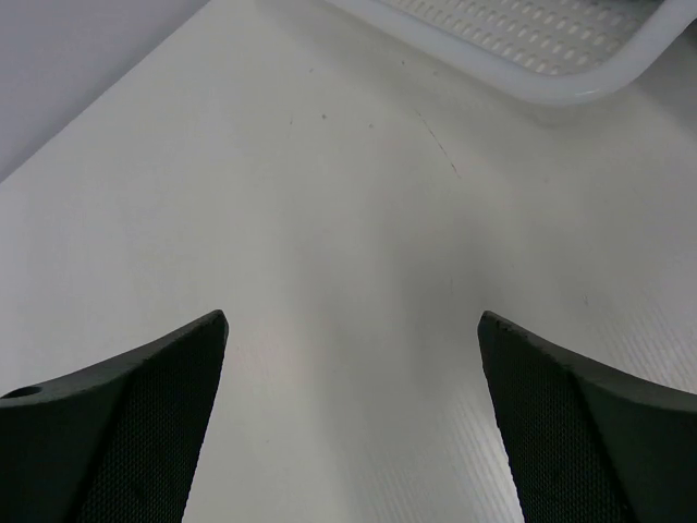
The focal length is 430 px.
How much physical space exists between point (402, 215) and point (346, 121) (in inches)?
4.14

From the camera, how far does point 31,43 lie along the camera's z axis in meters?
0.465

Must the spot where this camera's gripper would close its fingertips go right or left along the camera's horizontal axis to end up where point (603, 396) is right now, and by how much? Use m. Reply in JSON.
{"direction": "right", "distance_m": 0.046}

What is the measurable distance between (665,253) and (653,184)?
45 mm

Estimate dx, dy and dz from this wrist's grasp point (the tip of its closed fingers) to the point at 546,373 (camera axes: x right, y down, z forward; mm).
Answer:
(46, 10, -54)

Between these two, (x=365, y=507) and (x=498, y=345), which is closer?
(x=498, y=345)

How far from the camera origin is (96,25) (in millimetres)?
470

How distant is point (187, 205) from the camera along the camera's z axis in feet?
1.442

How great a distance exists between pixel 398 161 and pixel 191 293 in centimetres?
23.4

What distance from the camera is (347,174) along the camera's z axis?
14.28 inches

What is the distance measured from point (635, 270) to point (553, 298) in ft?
0.164

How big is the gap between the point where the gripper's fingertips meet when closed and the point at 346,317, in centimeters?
18.9

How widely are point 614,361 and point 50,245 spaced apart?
61.6 cm

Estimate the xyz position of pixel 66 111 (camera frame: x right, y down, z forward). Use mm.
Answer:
(-370, -186, 553)

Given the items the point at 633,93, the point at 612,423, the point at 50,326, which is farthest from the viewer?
the point at 50,326

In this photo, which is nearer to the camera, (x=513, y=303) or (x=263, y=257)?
(x=513, y=303)

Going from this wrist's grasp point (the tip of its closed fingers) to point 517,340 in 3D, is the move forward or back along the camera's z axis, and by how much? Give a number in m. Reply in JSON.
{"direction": "back", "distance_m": 0.037}

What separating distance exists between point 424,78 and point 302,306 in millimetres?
214

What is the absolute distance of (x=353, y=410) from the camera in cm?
31.7

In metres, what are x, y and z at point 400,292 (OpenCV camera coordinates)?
(0.038, 0.028, 0.321)

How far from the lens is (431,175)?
33.0 cm

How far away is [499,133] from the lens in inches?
12.32

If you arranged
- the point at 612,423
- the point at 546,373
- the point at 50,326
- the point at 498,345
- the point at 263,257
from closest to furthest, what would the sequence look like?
the point at 612,423
the point at 546,373
the point at 498,345
the point at 263,257
the point at 50,326

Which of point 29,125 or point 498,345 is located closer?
point 498,345

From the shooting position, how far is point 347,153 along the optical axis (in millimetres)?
367

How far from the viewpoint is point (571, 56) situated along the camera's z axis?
0.939 feet

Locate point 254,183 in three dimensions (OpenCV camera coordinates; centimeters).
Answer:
(-9.1, -6.8, 40.6)
